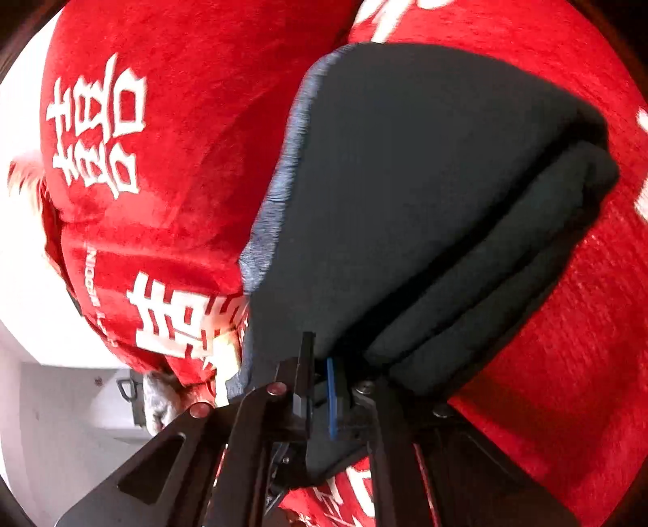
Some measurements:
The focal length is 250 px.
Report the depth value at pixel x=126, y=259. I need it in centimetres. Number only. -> 44.1
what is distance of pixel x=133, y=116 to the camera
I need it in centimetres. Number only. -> 21.8
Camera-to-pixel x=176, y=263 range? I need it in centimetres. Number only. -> 46.7
